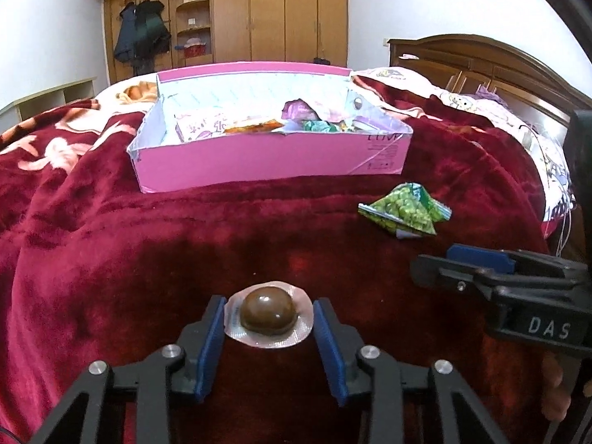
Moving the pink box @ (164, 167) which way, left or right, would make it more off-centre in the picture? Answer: left
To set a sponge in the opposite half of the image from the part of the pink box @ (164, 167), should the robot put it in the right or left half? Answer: right
